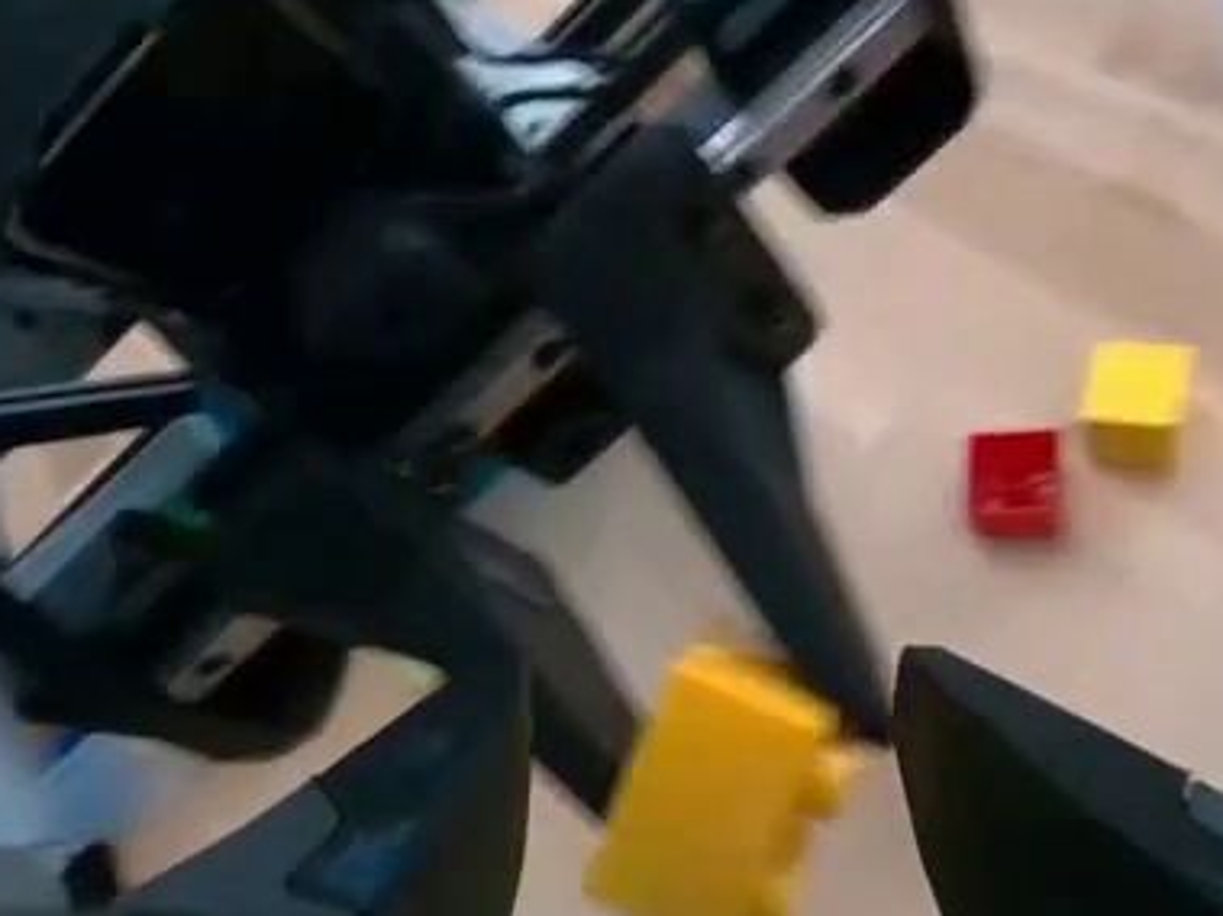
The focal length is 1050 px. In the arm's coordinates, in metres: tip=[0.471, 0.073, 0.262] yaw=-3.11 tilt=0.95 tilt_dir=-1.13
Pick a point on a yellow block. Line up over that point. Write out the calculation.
Yellow block: pixel (743, 766)
Going straight down, the gripper lands at: (784, 738)
Gap right in the image ≈ -0.005 m
Gap up in the image ≈ -0.003 m
Image right, in the arm's axes = (cos(yaw), sin(yaw)) = (cos(-3.11), sin(-3.11)) = (-1.000, -0.032)
Image up, in the arm's axes = (-sin(yaw), cos(yaw)) = (0.032, -1.000)
Move = gap right × image right + gap up × image up = -0.005 × (-1.000, -0.032) + (-0.003) × (0.032, -1.000) = (0.005, 0.003) m
New position = tip + move = (0.471, 0.073) + (0.005, 0.003) = (0.476, 0.076) m
Length of the move = √(0.005² + 0.003²) = 0.006 m
Lined up before moving (within 0.02 m)? 0.006 < 0.02, so yes
